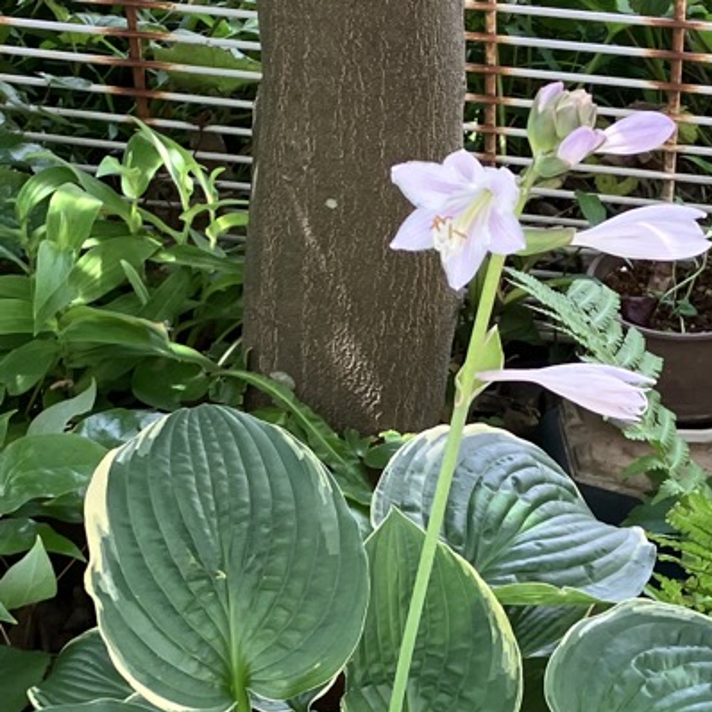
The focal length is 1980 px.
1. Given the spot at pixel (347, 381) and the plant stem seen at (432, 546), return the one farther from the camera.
the spot at pixel (347, 381)
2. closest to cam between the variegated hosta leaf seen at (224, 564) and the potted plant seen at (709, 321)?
the variegated hosta leaf
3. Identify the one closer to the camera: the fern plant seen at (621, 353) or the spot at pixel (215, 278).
the fern plant seen at (621, 353)
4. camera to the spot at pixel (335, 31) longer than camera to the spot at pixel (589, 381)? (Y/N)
Y
